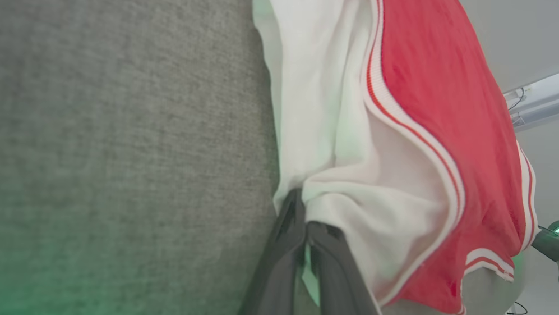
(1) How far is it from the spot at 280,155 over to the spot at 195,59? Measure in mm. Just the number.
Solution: 36
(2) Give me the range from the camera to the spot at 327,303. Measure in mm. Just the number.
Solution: 60
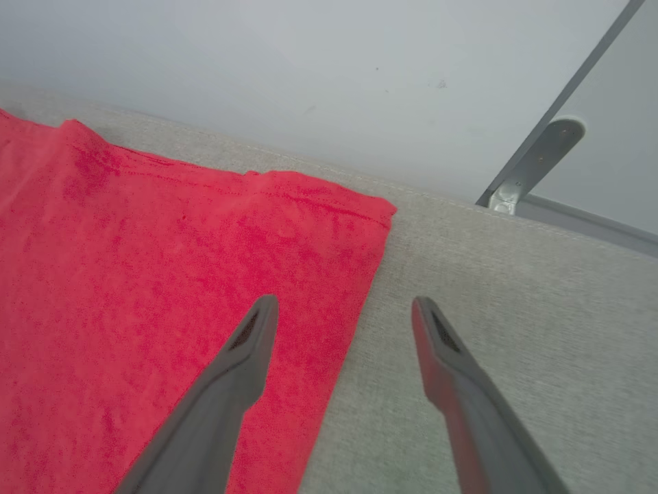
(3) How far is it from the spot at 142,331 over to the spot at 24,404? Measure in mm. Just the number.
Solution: 71
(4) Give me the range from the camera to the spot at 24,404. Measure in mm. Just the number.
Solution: 184
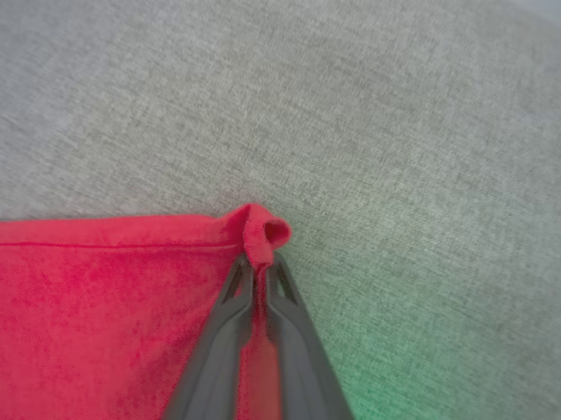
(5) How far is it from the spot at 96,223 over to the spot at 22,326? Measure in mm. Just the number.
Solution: 42
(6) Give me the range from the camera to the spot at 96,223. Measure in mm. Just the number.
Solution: 101
